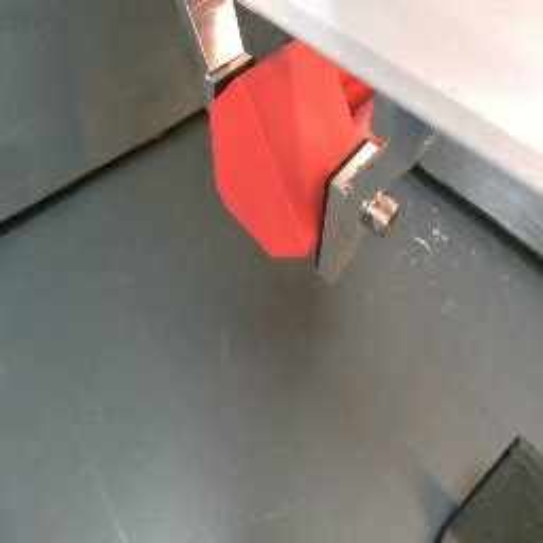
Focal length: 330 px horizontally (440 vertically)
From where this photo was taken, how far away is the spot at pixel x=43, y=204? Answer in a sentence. The spot at pixel x=43, y=204 sits 9 in from the camera.
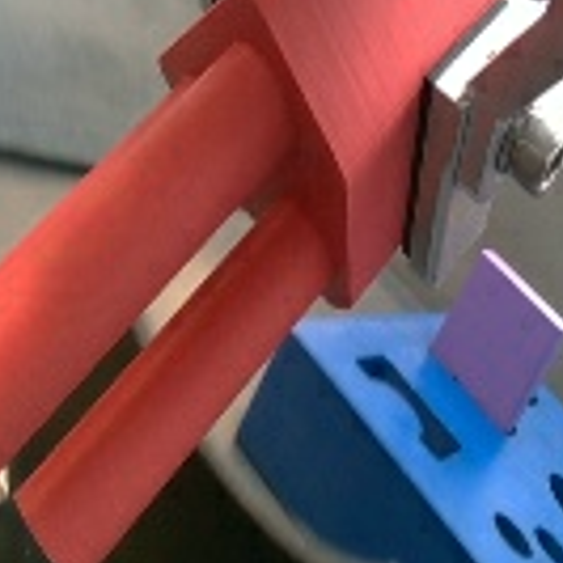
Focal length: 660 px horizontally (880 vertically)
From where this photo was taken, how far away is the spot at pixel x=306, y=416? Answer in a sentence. The spot at pixel x=306, y=416 sits 11 in from the camera.
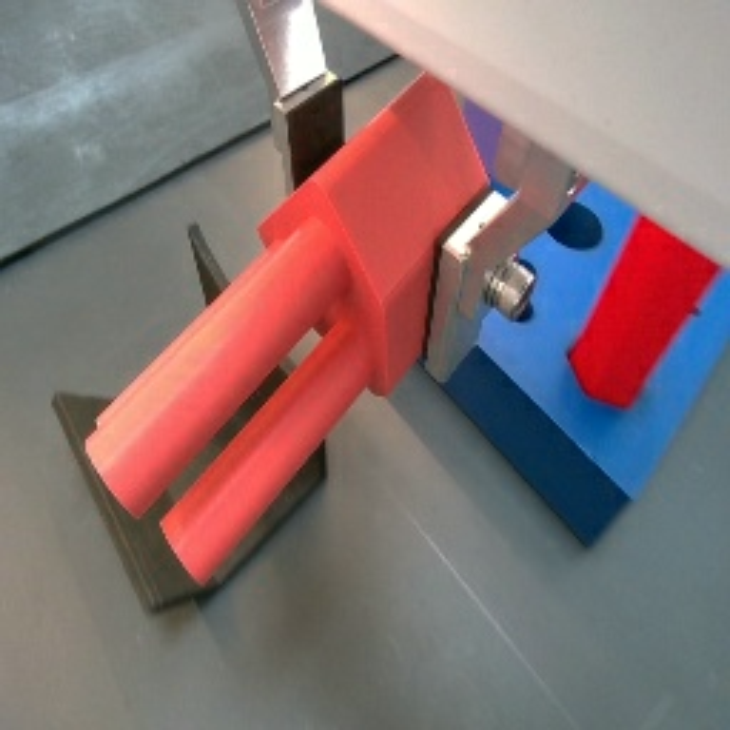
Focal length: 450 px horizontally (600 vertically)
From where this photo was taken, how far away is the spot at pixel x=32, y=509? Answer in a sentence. The spot at pixel x=32, y=509 sits 10 in from the camera.
